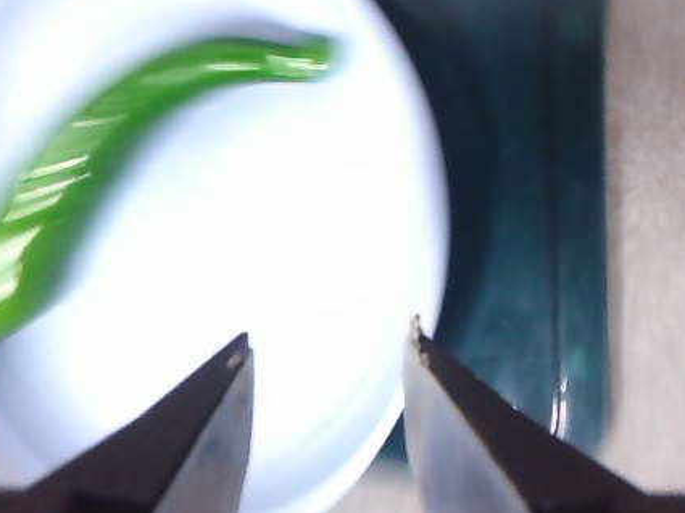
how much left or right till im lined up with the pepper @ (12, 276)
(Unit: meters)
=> 0.110 meters to the left
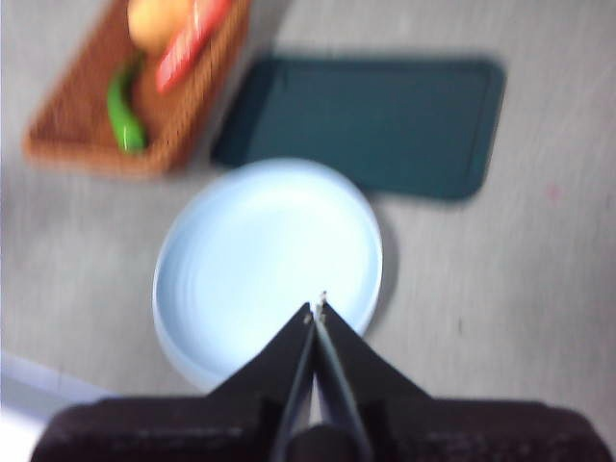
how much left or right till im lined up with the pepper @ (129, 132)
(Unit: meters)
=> 0.195 meters to the left
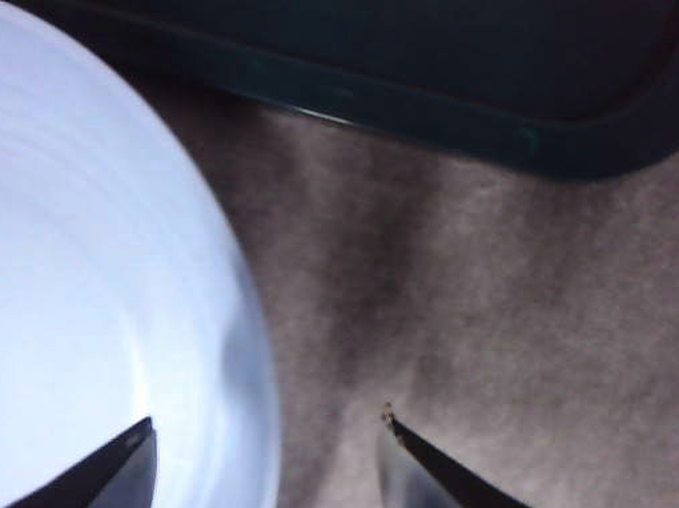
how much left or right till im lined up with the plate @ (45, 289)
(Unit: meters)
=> 0.061 meters to the left
